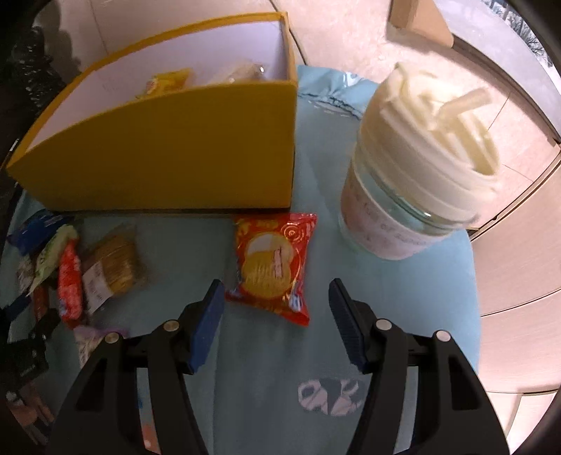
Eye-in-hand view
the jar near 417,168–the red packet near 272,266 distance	97mm
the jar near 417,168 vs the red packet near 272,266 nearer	the jar
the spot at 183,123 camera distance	85mm
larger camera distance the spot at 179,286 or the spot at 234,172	the spot at 179,286
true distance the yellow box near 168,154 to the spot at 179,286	97mm
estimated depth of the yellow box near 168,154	104mm
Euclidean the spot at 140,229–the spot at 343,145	220mm
